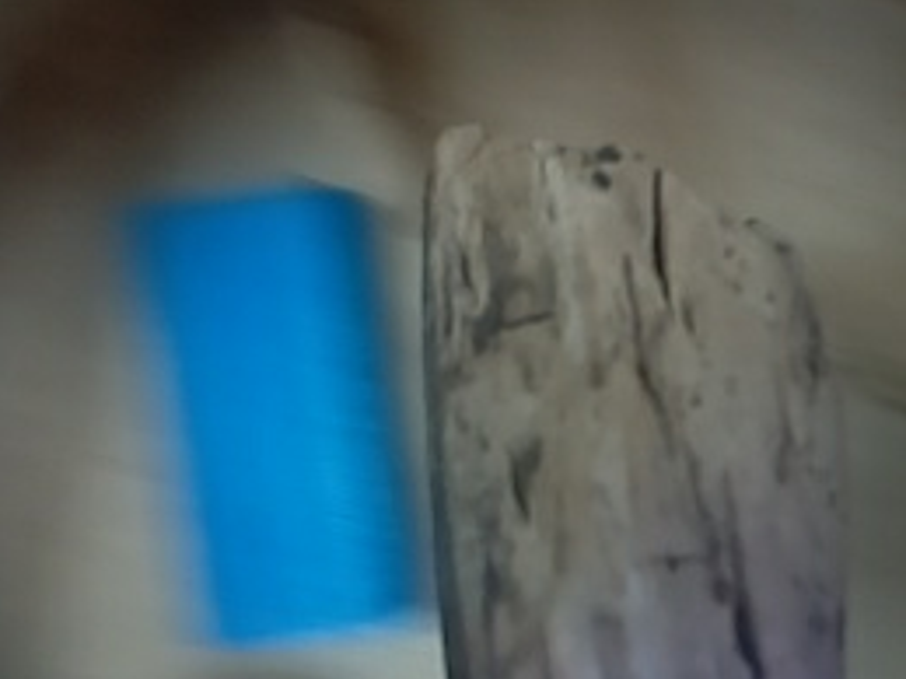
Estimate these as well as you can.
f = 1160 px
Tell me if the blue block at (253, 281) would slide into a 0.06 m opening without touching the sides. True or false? True.
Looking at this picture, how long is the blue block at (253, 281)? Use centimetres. Somewhere around 5.8 cm.
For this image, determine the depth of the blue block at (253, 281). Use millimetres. 151 mm, roughly.
